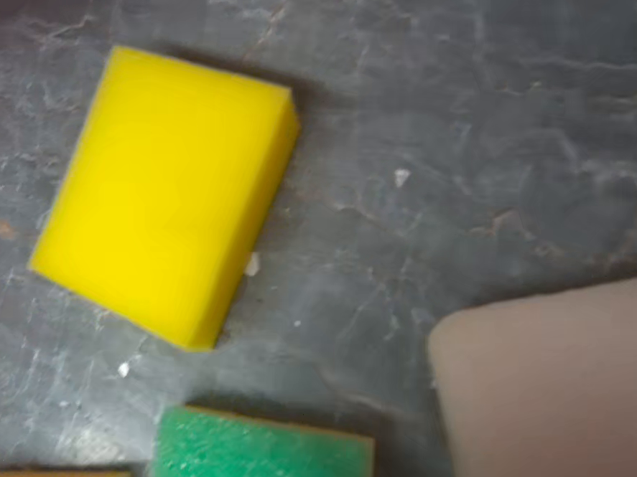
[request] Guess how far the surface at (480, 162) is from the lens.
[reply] approximately 18.3 cm
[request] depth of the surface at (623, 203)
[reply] approximately 17.7 cm
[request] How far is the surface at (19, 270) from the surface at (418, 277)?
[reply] approximately 16.2 cm
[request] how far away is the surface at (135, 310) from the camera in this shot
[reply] approximately 15.1 cm
